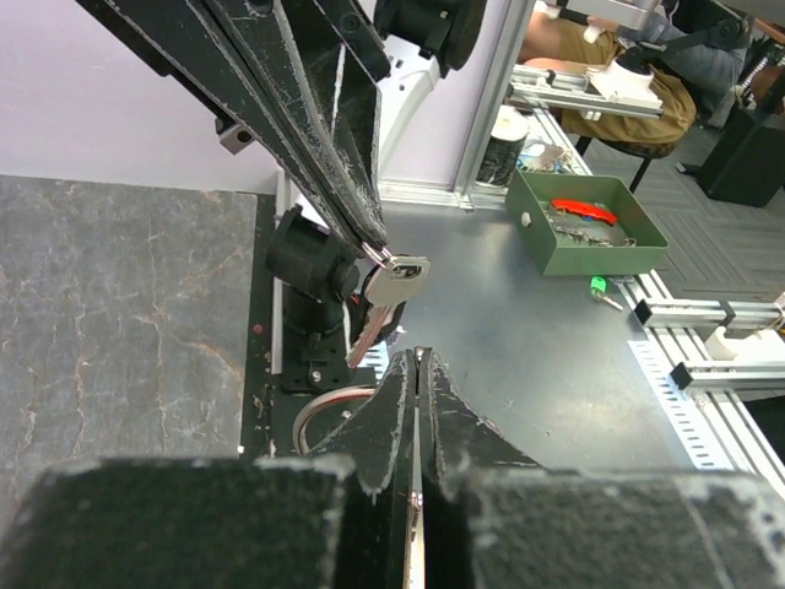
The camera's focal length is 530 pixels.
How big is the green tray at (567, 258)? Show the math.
True span ≈ 22.5 cm
Edges: (516, 223), (653, 223)
Apparent span = 653 - 516 = 137 px
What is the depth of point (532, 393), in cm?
62.2
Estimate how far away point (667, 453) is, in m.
0.605
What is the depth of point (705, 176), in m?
3.022
